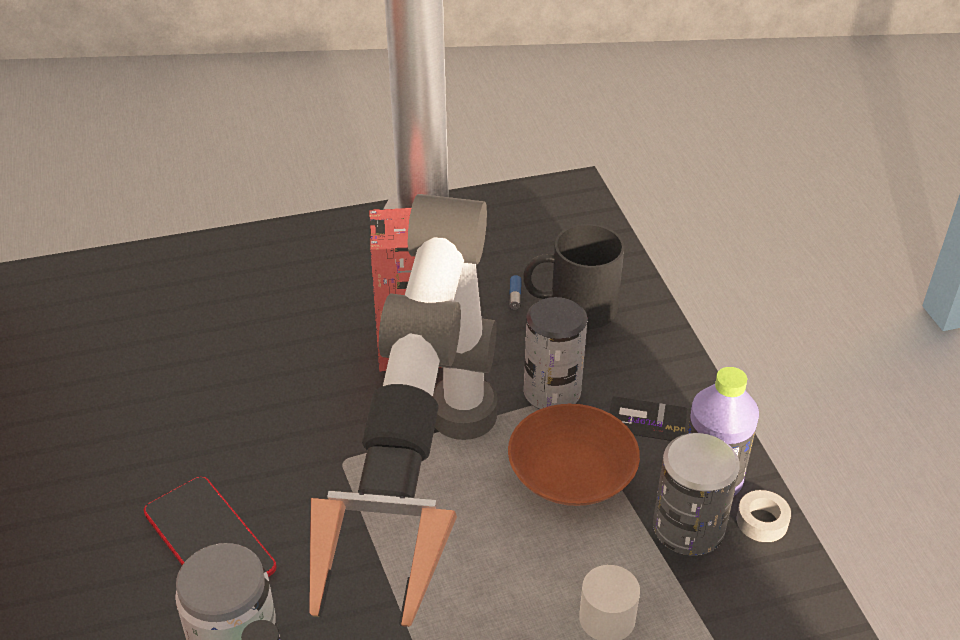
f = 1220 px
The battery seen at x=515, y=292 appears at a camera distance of one hundred fifty-one centimetres.
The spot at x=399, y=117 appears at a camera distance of one hundred thirty-three centimetres.
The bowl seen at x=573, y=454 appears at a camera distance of one hundred thirty-three centimetres.
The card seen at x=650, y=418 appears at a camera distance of one hundred thirty-seven centimetres.
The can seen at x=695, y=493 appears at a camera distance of one hundred seventeen centimetres.
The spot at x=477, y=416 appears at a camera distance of one hundred thirty-three centimetres.
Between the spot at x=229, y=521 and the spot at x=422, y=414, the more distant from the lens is the spot at x=229, y=521.
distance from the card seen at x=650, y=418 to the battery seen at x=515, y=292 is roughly twenty-five centimetres
